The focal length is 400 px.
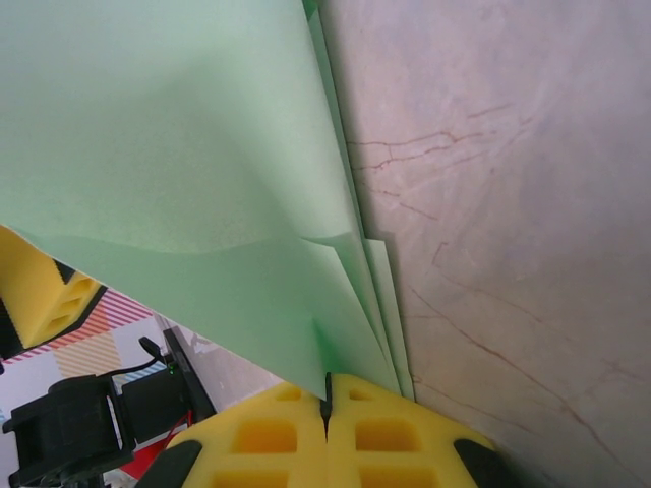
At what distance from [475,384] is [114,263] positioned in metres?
0.064

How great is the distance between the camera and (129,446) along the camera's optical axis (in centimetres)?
37.5

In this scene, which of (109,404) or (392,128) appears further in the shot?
(109,404)

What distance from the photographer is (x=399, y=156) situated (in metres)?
0.063

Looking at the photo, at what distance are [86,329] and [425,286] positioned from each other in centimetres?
72.2

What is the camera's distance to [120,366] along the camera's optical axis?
2.261 ft

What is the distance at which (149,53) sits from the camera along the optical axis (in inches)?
3.14

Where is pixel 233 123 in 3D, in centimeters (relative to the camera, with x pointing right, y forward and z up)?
(-1.7, 7.8, 2.4)

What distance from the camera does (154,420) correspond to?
39.3 centimetres

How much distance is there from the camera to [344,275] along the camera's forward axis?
2.95 inches

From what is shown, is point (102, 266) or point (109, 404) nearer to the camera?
point (102, 266)

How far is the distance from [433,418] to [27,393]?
749 millimetres

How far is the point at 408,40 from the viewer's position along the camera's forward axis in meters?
0.055

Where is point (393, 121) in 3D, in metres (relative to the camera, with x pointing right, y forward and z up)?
(0.011, 0.062, 0.019)

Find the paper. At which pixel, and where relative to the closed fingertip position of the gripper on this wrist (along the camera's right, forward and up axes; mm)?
(183,153), offset (-29, -14, 53)

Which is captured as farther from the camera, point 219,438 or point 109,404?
point 109,404

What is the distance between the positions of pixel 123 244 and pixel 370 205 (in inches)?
1.80

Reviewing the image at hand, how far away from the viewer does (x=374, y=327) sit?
0.246ft
